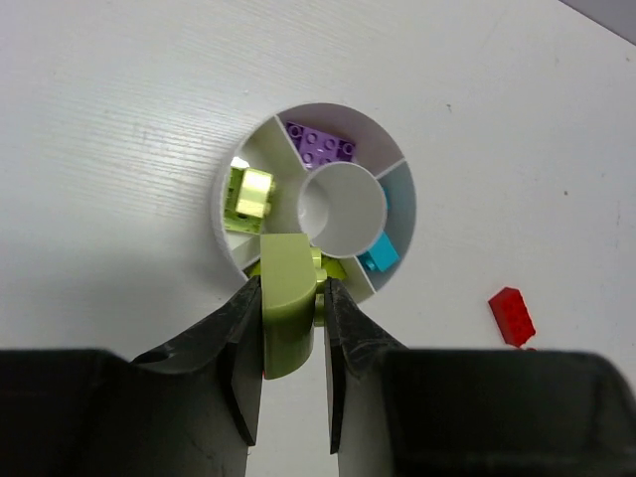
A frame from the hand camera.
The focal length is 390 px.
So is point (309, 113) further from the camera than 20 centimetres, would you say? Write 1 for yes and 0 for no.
1
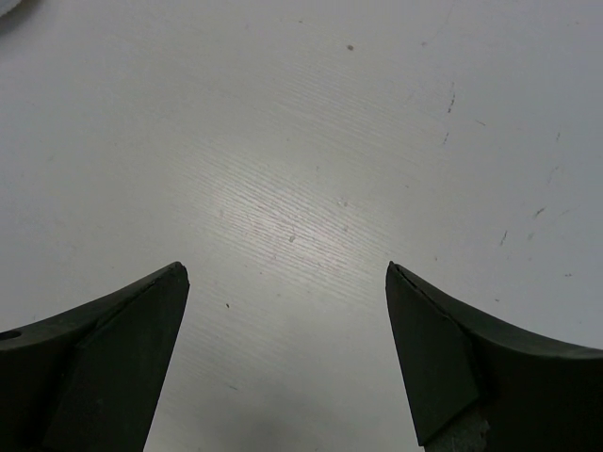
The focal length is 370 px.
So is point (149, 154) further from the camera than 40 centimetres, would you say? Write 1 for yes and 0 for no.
0
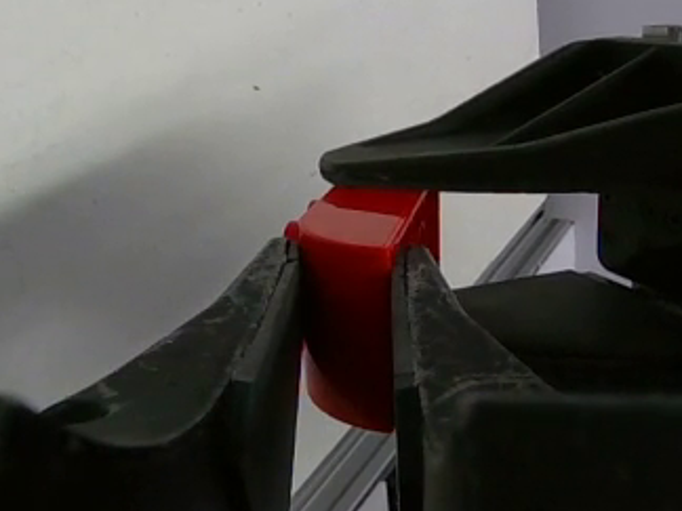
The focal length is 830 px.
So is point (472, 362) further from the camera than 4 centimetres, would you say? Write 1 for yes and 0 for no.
1
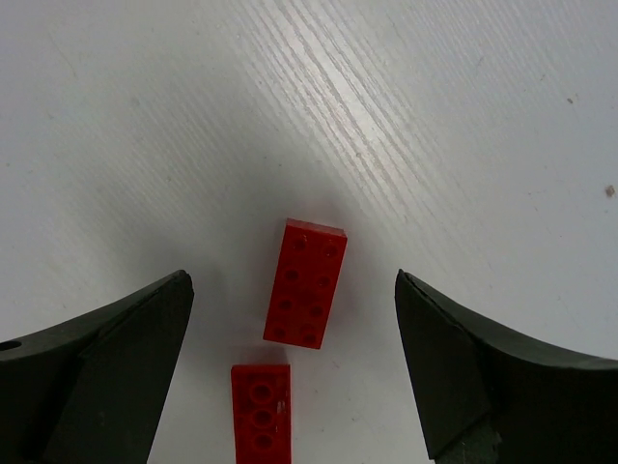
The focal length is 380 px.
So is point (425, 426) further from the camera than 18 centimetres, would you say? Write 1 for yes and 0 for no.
0
